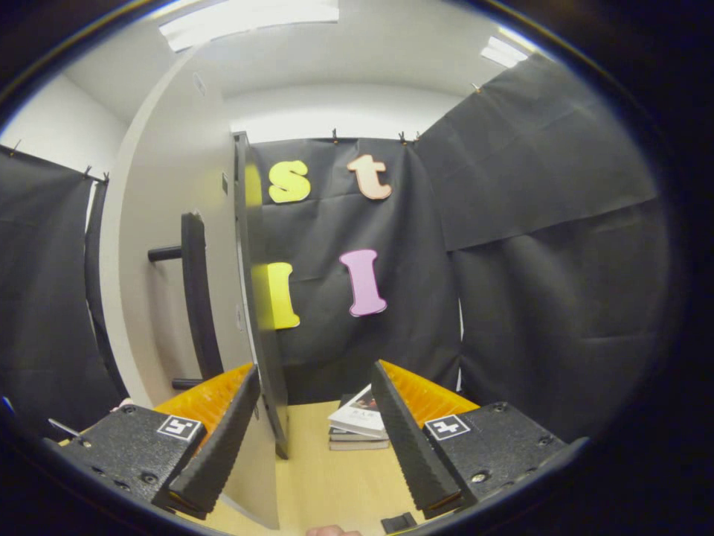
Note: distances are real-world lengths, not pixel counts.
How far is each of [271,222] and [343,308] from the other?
19.32 inches

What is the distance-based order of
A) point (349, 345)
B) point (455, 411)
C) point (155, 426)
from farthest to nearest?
point (349, 345), point (455, 411), point (155, 426)

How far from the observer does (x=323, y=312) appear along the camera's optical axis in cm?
92.5

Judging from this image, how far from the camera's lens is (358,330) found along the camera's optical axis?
38.30 inches

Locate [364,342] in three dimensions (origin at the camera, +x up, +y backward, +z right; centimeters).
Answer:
(-36.0, -97.5, 4.2)

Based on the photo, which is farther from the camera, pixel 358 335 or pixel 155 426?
pixel 358 335

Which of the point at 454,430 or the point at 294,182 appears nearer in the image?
the point at 454,430

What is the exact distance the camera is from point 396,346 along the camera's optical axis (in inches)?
39.27

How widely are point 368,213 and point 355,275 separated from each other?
0.334m

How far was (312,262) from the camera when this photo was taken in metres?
0.950

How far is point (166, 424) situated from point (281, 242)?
913 mm

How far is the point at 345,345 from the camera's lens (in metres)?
0.946

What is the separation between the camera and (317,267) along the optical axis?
0.956m

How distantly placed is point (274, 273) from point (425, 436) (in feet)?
2.888

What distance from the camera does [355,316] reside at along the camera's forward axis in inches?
38.26

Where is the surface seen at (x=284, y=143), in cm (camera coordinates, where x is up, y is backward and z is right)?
(68.5, -96.2, -31.7)

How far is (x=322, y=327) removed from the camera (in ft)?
2.985

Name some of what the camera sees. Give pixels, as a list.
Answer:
- flat door [174,267]
